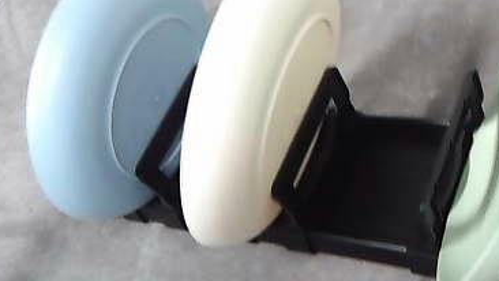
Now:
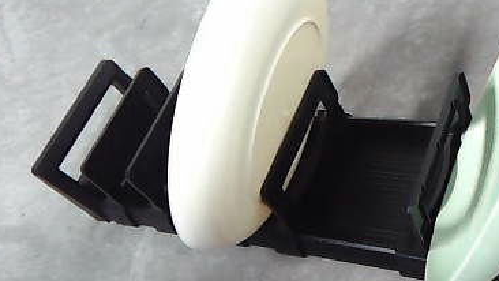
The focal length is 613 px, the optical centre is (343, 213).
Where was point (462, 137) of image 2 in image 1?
[474, 135]
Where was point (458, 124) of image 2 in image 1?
[471, 123]
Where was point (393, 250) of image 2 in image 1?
[404, 248]
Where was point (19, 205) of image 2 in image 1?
[27, 200]
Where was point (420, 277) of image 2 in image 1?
[431, 275]
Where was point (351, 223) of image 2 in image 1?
[359, 220]
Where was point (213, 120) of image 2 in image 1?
[224, 116]
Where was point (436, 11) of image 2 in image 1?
[446, 10]
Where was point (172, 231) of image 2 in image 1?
[182, 227]
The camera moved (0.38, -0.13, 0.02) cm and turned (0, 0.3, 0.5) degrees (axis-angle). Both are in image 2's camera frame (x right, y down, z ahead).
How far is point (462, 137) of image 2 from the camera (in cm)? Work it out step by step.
Same point in image 1: (474, 135)
Lens distortion: small
Corrected for the turn = (474, 135) rotated by (0, -0.3, -0.5) degrees = (470, 134)
Shift in x = 470 - 462 = 8 px, too small to triangulate
Depth ≈ 40.5 cm
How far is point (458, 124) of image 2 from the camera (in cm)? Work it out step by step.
Same point in image 1: (471, 123)
Lens distortion: small
Corrected for the turn = (471, 123) rotated by (0, -0.3, -0.5) degrees = (467, 122)
Shift in x = 467 - 458 = 9 px, too small to triangulate
Depth ≈ 39.3 cm
